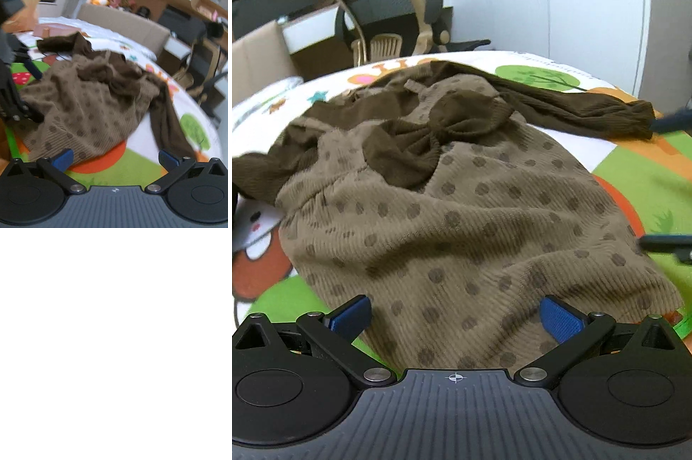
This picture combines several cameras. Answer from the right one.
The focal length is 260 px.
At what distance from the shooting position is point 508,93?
281 millimetres

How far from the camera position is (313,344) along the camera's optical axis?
7.3cm

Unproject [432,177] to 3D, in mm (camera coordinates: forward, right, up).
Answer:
(189, -22, 37)

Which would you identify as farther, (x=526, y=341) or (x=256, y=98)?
(x=256, y=98)

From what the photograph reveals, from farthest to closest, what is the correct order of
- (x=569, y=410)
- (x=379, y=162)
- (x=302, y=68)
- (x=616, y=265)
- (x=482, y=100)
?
(x=302, y=68), (x=482, y=100), (x=379, y=162), (x=616, y=265), (x=569, y=410)

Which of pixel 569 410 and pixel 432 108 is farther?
pixel 432 108

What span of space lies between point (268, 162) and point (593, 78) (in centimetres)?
53.1

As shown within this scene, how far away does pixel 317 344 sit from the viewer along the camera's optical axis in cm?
7.0

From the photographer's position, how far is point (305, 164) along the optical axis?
0.735 feet

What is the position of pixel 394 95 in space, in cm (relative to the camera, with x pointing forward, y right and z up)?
(26.0, -7.3, 14.9)

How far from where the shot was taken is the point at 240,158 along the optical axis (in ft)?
0.622

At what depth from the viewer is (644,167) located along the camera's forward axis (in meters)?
0.222

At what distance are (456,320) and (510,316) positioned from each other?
0.098 ft

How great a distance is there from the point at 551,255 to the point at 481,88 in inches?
7.70

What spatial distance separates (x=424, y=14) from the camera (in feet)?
2.055

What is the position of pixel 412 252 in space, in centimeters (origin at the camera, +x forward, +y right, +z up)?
(15.5, -3.0, -1.3)

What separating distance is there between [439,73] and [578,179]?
0.262 meters

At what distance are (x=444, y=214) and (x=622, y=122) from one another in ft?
0.779

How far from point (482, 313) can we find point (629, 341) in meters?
0.085

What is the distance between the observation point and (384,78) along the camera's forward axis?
13.66 inches

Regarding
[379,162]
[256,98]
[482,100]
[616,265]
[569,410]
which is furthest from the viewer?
[256,98]

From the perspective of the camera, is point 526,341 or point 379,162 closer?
point 526,341

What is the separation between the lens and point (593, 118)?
9.93 inches
